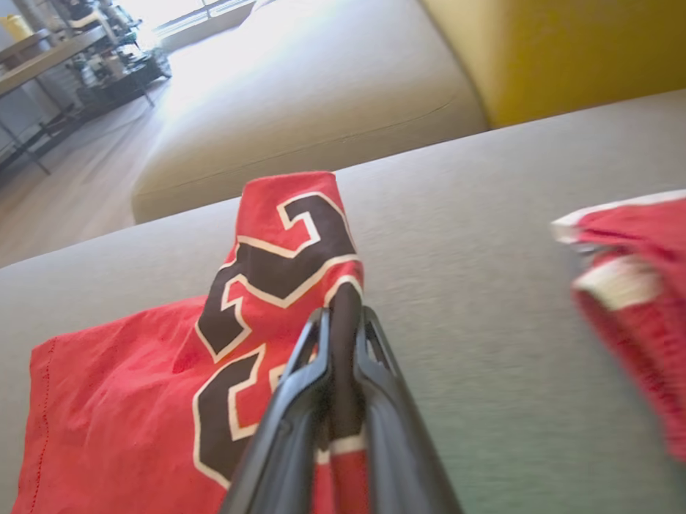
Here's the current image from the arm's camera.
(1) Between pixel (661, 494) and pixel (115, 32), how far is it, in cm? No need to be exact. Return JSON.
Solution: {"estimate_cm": 320}
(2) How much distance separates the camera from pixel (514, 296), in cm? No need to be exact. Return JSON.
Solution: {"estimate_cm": 20}
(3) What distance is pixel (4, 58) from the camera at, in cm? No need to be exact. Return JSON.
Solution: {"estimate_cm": 217}
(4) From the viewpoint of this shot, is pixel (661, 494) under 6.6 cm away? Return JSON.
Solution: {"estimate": false}
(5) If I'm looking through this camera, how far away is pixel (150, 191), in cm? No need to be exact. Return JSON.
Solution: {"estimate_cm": 59}
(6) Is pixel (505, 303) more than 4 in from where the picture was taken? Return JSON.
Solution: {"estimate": true}
